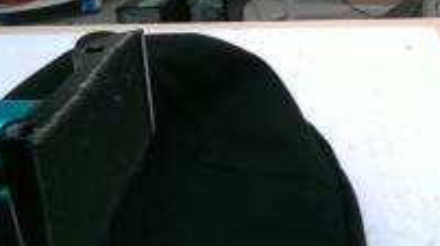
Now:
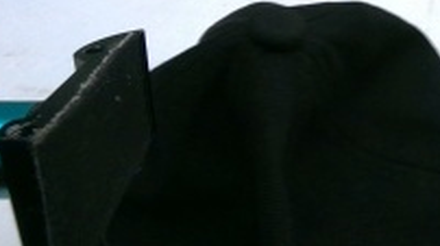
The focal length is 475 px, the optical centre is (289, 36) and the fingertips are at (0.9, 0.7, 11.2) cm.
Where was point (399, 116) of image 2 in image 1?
[236, 129]
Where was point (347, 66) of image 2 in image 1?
[183, 87]
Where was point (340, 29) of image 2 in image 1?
[170, 53]
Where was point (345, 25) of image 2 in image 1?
[175, 49]
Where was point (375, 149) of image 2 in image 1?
[213, 159]
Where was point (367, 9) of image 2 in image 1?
[200, 38]
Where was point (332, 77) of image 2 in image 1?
[165, 96]
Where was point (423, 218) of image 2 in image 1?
[255, 214]
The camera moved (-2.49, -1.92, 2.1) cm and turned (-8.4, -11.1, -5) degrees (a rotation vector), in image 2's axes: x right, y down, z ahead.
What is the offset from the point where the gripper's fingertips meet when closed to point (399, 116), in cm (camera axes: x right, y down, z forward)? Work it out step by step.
In image 1: (236, 129)
Lens distortion: small
Without the rotation = (236, 129) rotated by (8.4, 11.1, 5) degrees = (324, 57)
Shift in x = 324 - 399 = -75 px
Pixels from centre = 324 - 289 = 35 px
Depth = (focal length * move right - pixels from centre * move ahead) / shift = (475 * (-2.49) - 35 * 2.1) / (-75) = (-1182.75 - 73.5) / (-75) = -1256.25 / (-75) = 16.8 cm
Right of the camera = (x - centre x) * depth / focal length = (399 - 289) * 16.8 / 475 = 3.9 cm
Down from the camera = (y - centre y) * depth / focal length = (116 - 36) * 16.8 / 475 = 2.8 cm
Offset = (right, down, depth) - fingertips = (3.9, 2.8, 16.8) - (0.9, 0.7, 11.2) = (3.0, 2.1, 5.6) cm
Would the fingertips close on that exact spot? no
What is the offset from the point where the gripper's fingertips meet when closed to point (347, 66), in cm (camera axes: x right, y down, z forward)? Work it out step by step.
In image 1: (183, 87)
Lens distortion: small
Without the rotation = (183, 87) rotated by (8.4, 11.1, 5) degrees = (276, 11)
Shift in x = 276 - 347 = -71 px
Pixels from centre = 276 - 289 = -13 px
Depth = (focal length * move right - pixels from centre * move ahead) / shift = (475 * (-2.49) - (-13) * 2.1) / (-71) = (-1182.75 - (-27.3)) / (-71) = -1155.45 / (-71) = 16.3 cm
Right of the camera = (x - centre x) * depth / focal length = (347 - 289) * 16.3 / 475 = 2.0 cm
Down from the camera = (y - centre y) * depth / focal length = (66 - 36) * 16.3 / 475 = 1.0 cm
Offset = (right, down, depth) - fingertips = (2.0, 1.0, 16.3) - (0.9, 0.7, 11.2) = (1.1, 0.3, 5.1) cm
Would the fingertips close on that exact spot? no
